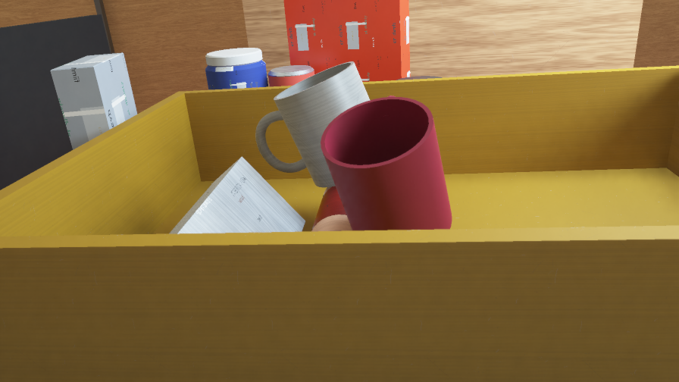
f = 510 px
Camera distance of the mug @ x=393, y=182? Tell me briefly. Somewhere near 0.323 m.
How far would I have to move to get from the mug @ x=393, y=182 to the surface at x=386, y=66 in a straight line? Tell me briefly. 0.444 m
Tell which is farther away: the surface at x=615, y=360 or the surface at x=386, y=66. Answer in a sentence. The surface at x=386, y=66 is deeper.
what depth is the surface at x=370, y=233 at
Tell me briefly. Around 0.258 m.
Can you tell me whether the surface at x=175, y=202 or the surface at x=595, y=262 is closer to the camera? Answer in a sentence. That would be the surface at x=595, y=262.
Which sits in front relative to the camera, the surface at x=292, y=106 or the surface at x=384, y=360? Answer in a sentence. The surface at x=384, y=360 sits closer.
